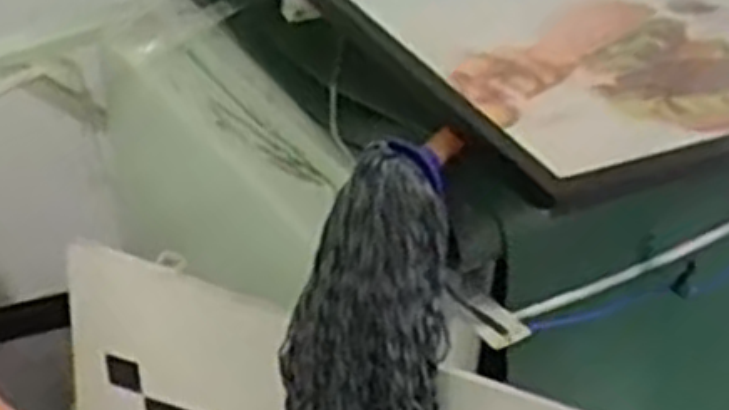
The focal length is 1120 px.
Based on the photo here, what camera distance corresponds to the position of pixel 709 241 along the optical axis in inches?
41.84

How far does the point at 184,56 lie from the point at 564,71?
424 mm

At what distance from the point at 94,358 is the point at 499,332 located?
1.315ft

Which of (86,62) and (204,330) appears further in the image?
(86,62)

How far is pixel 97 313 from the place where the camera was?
1038 mm

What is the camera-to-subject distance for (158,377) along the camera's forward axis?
1.047 metres

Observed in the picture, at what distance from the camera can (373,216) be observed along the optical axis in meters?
0.833

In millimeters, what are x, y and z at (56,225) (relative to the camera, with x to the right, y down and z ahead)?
(-517, 34, 1837)

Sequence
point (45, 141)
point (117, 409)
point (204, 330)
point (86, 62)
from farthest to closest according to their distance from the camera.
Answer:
point (45, 141) > point (86, 62) > point (117, 409) > point (204, 330)

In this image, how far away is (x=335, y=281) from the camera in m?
0.869

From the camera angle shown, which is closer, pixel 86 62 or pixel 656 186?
pixel 656 186

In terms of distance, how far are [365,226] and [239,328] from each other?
0.658ft

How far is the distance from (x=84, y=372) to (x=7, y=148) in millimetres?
775

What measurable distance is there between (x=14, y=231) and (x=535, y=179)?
48.20 inches

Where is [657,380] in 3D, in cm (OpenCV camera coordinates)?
(29.4, 17.7, 116.3)

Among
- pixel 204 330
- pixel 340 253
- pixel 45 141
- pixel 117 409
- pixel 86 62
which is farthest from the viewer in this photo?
pixel 45 141

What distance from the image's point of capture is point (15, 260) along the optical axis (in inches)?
74.36

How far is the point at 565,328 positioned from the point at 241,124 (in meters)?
0.375

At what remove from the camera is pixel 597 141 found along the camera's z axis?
40.31 inches

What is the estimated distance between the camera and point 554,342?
3.699 ft

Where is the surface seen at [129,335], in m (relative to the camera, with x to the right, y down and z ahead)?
(-0.220, 0.123, 1.035)

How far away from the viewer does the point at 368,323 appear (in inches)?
33.67

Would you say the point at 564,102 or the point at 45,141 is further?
the point at 45,141
